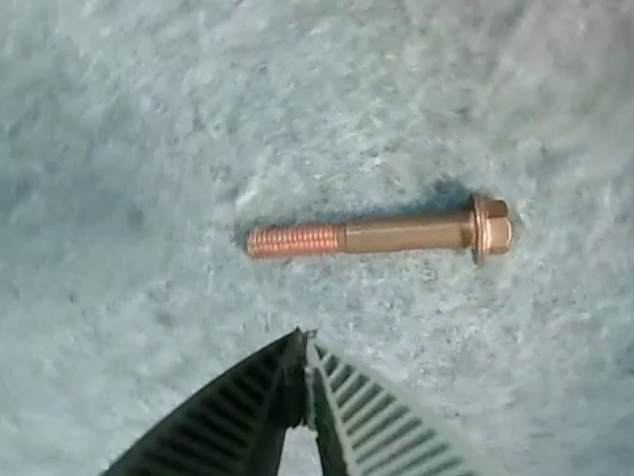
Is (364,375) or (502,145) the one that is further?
(502,145)

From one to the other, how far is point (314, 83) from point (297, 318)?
0.231 feet

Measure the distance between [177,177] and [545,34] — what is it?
0.11 meters

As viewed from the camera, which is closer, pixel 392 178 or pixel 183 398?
pixel 392 178

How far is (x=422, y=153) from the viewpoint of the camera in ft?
0.55

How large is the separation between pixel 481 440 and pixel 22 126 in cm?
17.0

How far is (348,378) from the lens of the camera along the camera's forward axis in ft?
0.37

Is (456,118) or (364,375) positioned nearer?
(364,375)

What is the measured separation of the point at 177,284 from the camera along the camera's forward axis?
0.18 metres

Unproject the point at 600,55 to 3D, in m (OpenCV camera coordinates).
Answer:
(0.076, -0.049, 0.159)

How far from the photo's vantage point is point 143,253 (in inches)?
7.23

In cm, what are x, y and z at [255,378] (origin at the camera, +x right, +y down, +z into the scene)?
(-1.2, 2.7, 11.2)

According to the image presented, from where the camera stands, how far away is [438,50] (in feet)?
0.53

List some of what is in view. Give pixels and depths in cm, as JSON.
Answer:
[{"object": "bolt", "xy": [379, 232], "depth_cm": 17.1}]

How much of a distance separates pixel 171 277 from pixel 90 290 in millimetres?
27

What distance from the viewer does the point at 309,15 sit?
16.4 centimetres

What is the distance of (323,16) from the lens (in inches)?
6.44

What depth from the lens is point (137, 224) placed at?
7.16 inches
